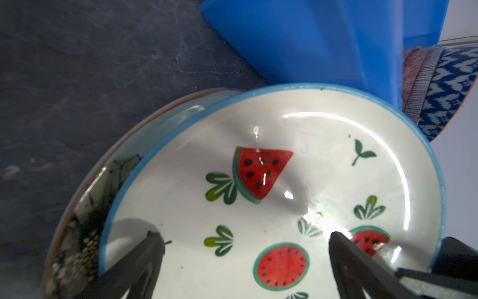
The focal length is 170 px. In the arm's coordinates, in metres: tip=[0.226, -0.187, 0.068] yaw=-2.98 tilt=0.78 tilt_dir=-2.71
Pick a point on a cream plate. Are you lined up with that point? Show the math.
Cream plate: at (294, 163)
Spot straight below the gripper: (233, 237)
Gap right in the image ≈ 0.030 m
Gap up in the image ≈ 0.041 m
Image right, in the arm's axes = (cos(yaw), sin(yaw)) = (cos(-2.98), sin(-2.98)) = (-0.987, -0.161)
Image up, in the arm's axes = (-sin(yaw), cos(yaw)) = (0.161, -0.987)
Move = gap right × image right + gap up × image up = 0.030 × (-0.987, -0.161) + 0.041 × (0.161, -0.987) = (-0.023, -0.045) m
New position = tip + move = (0.226, -0.187) + (-0.023, -0.045) = (0.203, -0.232) m
Distance to move = √((-0.023)² + (-0.045)²) = 0.051 m
Lined up (within 0.02 m)? 0.051 ≥ 0.02, so no
